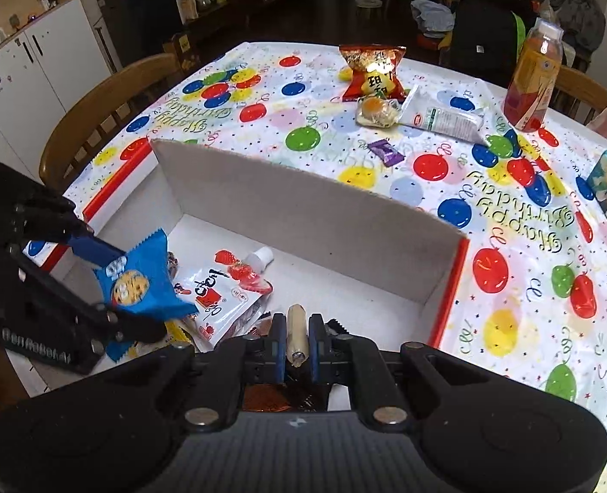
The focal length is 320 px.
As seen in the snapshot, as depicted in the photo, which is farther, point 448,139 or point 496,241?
point 448,139

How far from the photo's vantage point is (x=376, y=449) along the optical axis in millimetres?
47

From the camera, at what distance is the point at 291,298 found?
0.936 feet

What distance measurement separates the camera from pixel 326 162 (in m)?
0.38

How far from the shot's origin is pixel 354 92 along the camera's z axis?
1.460ft

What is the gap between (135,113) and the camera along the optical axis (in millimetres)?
653

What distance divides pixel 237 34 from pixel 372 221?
2.99m

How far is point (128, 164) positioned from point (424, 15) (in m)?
2.60

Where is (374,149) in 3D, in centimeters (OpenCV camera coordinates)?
(8.9, -12.0, 38.0)

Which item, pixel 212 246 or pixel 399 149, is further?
pixel 399 149

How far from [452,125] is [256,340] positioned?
0.40 meters

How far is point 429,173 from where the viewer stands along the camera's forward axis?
1.174 ft

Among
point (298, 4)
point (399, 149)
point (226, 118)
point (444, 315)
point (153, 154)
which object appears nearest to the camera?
point (444, 315)

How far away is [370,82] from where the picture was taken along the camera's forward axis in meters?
0.42

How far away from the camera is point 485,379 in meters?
0.07

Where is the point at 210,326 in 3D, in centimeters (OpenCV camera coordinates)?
(-7.2, 6.2, 23.8)

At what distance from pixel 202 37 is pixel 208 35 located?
7.6cm

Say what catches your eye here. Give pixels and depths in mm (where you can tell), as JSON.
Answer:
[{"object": "red chip bag", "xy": [371, 71], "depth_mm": 415}, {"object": "juice bottle", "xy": [534, 75], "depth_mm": 318}, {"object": "balloon tablecloth", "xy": [429, 173], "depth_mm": 358}, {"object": "purple candy", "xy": [386, 152], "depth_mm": 371}, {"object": "egg-print packet", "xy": [377, 111], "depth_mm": 389}, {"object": "tan stick snack", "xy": [296, 337]}]
